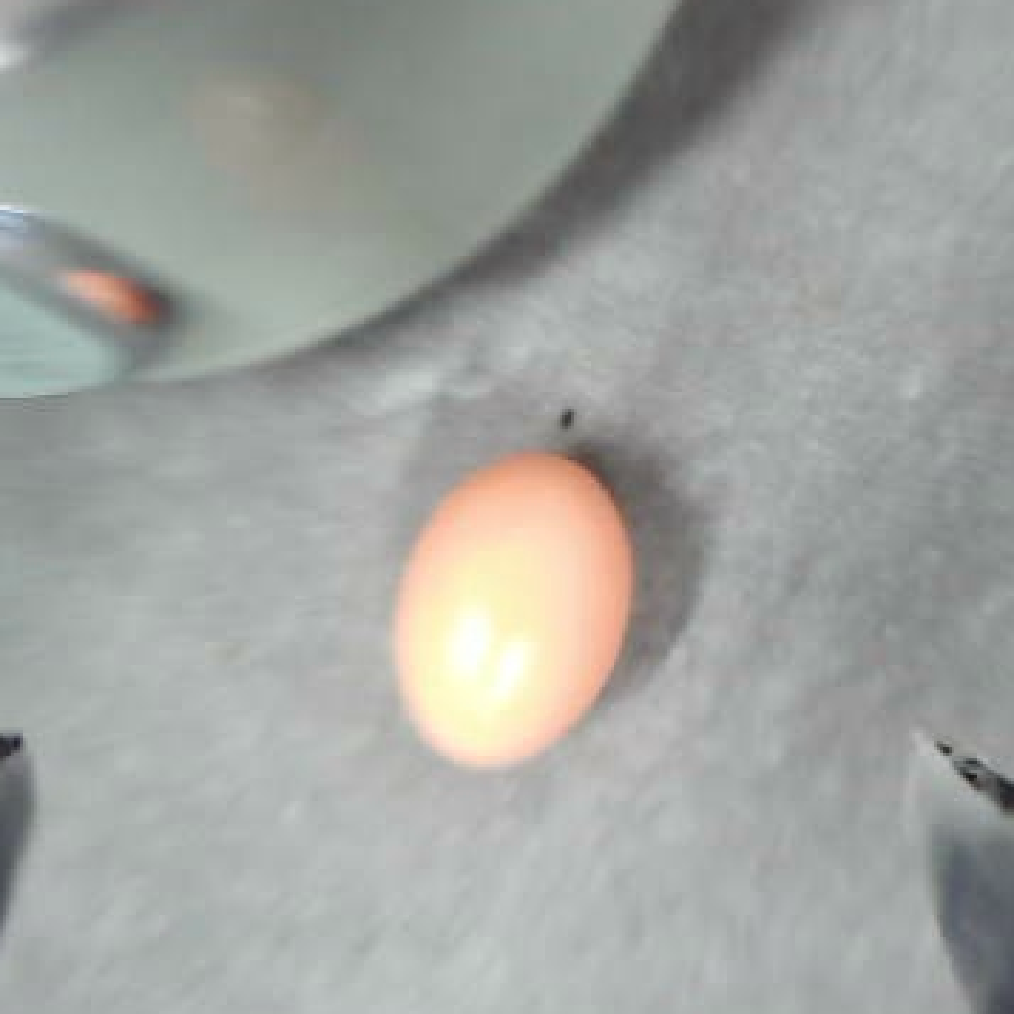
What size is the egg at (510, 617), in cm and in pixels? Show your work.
Real size ≈ 6.0 cm
Opposite edges: (468, 765), (556, 457)
Size in the image = sqrt((556 - 468)^2 + (765 - 457)^2) = 320 px
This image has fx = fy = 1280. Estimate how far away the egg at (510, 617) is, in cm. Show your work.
Depth = focal length * real size / size in the image = 1280 * 6.0 / 320 = 24.0 cm
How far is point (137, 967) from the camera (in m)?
0.273
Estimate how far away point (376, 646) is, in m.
0.271
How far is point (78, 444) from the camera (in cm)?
29.5
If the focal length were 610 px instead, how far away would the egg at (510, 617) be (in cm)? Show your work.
Depth = focal length * real size / size in the image = 610 * 6.0 / 320 = 11.4 cm
